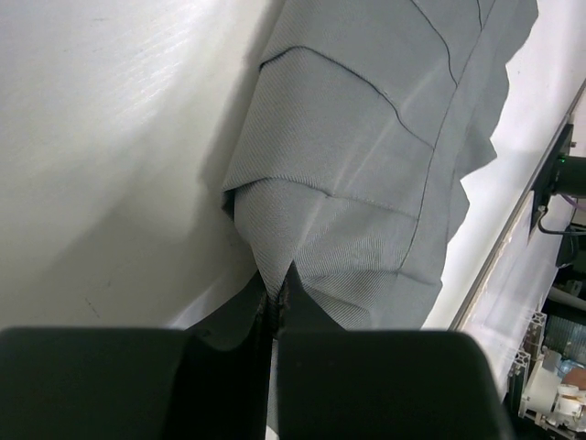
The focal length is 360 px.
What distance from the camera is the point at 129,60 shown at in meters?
0.10

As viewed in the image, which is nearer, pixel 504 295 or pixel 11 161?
pixel 11 161

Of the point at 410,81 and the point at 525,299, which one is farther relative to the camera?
the point at 525,299

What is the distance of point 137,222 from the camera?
0.388ft

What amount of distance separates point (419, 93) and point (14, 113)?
0.539 feet

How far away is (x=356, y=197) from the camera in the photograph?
0.15 meters

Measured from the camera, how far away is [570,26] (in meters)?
0.47

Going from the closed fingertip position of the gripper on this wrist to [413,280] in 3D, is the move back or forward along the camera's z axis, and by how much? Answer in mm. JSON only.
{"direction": "forward", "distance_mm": 55}

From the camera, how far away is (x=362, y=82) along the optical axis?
5.64 inches

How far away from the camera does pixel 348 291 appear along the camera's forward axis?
6.48 inches

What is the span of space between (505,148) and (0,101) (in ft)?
1.44

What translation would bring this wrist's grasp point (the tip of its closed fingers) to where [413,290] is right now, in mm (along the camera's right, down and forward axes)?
(76, 22, 59)

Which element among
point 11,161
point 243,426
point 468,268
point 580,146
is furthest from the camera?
point 580,146

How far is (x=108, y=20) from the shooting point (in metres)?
0.10

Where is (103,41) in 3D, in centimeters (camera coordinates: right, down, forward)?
(-5.3, -5.0, 9.9)

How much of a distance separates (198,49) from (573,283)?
182.13 inches

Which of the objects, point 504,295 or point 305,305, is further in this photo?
point 504,295

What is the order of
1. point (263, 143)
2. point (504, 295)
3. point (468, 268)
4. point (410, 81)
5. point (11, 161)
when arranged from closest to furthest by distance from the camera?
point (11, 161), point (263, 143), point (410, 81), point (468, 268), point (504, 295)

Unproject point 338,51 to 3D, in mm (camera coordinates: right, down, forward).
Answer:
(17, -63, 131)

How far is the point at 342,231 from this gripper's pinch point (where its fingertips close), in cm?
3.0

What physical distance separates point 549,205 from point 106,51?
74.8 cm

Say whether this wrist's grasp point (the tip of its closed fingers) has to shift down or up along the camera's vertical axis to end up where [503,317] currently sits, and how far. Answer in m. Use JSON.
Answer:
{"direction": "down", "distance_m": 0.139}

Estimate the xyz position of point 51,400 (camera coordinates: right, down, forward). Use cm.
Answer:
(-2.0, 1.5, 3.0)

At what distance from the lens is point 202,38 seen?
0.12 meters

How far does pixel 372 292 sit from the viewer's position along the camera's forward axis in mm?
173

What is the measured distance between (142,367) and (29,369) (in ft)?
0.03

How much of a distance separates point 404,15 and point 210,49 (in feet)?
0.32
